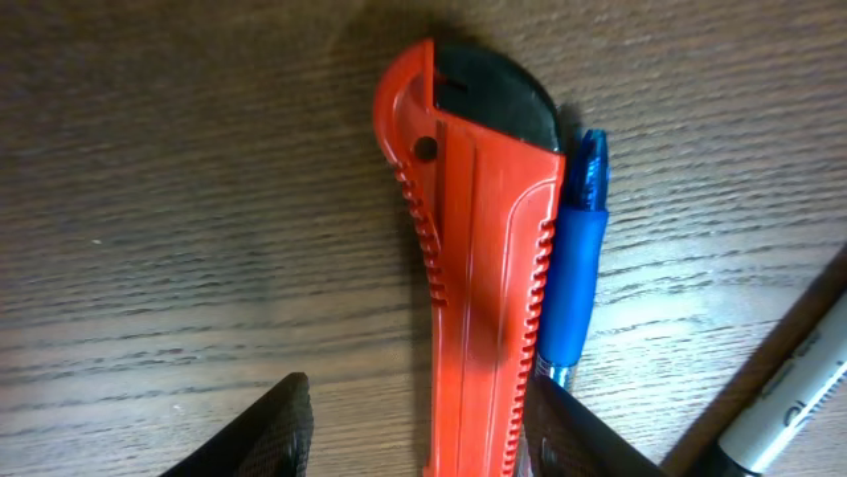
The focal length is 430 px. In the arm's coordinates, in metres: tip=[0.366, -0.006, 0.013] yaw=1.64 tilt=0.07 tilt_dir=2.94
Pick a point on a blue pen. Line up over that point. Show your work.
Blue pen: pixel (584, 216)
Where the gripper would land: (417, 333)
Gap right in the picture ≈ 0.036 m
Gap up in the picture ≈ 0.038 m
Picture right, in the arm's axes = (cos(yaw), sin(yaw)) = (cos(1.64), sin(1.64)) = (-0.069, 0.998)
Picture up, in the arm's axes = (-sin(yaw), cos(yaw)) = (-0.998, -0.069)
Move = gap right * picture right + gap up * picture up = 0.036 * (-0.069, 0.998) + 0.038 * (-0.998, -0.069) = (-0.040, 0.033) m
New position = tip + move = (0.366, -0.006) + (-0.040, 0.033) = (0.326, 0.027) m
Length of the move = sqrt((-0.040)^2 + 0.033^2) = 0.052 m
Already lined up (within 0.02 m)? 0.052 >= 0.02, so no
